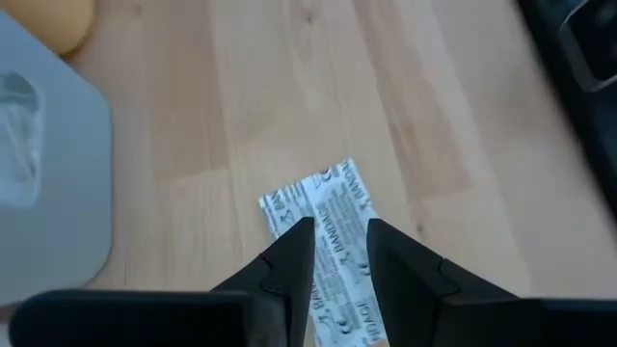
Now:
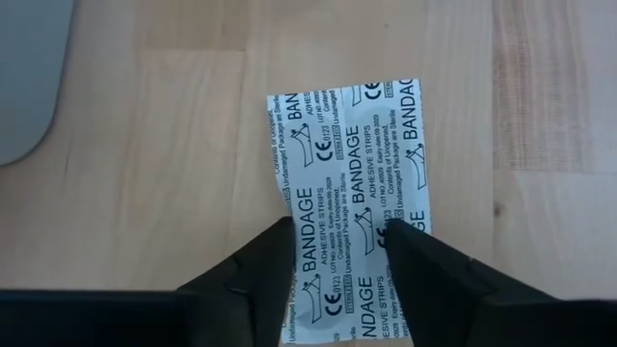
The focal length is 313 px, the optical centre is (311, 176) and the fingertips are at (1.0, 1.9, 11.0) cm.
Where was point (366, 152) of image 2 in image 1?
[335, 216]
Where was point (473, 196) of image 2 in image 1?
[402, 223]
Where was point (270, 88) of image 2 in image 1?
[252, 190]
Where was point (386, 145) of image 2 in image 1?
[345, 207]
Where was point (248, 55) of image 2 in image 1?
[231, 170]
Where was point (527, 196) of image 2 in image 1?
[434, 213]
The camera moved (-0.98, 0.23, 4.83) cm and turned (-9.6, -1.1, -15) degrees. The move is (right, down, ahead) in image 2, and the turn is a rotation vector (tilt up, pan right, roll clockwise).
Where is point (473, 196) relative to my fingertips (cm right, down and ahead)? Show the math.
In image 1: (402, 223)
Lens distortion: small
With the camera's turn undone = (402, 223) rotated by (9.6, 1.1, 15) degrees = (399, 193)
Disparity in x = 399 - 473 = -74 px
Pixels from centre = 399 - 311 = 88 px
Depth = (focal length * move right - pixels from centre * move ahead) / disparity = (313 * (-0.98) - 88 * 4.83) / (-74) = (-306.74 - 425.04) / (-74) = -731.78 / (-74) = 9.9 cm
Right of the camera = (x - centre x) * depth / focal length = (473 - 311) * 9.9 / 313 = 5.1 cm
Down from the camera = (y - centre y) * depth / focal length = (196 - 176) * 9.9 / 313 = 0.6 cm
Offset = (right, down, depth) - fingertips = (5.1, 0.6, 9.9) - (1.0, 1.9, 11.0) = (4.1, -1.3, -1.1) cm
Would closing now pinch that exact spot? maybe
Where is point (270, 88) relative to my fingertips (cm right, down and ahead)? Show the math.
In image 1: (252, 190)
Lens distortion: small
With the camera's turn undone = (252, 190) rotated by (9.6, 1.1, 15) degrees = (263, 123)
Disparity in y = 123 - 88 = 35 px
Pixels from centre = 123 - 176 = -53 px
Depth = (focal length * move down - pixels from centre * move ahead) / disparity = (313 * 0.23 - (-53) * 4.83) / 35 = (71.99 - (-255.99)) / 35 = 327.98 / 35 = 9.4 cm
Right of the camera = (x - centre x) * depth / focal length = (270 - 311) * 9.4 / 313 = -1.2 cm
Down from the camera = (y - centre y) * depth / focal length = (88 - 176) * 9.4 / 313 = -2.6 cm
Offset = (right, down, depth) - fingertips = (-1.2, -2.6, 9.4) - (1.0, 1.9, 11.0) = (-2.2, -4.5, -1.6) cm
Would closing now pinch that exact spot? no
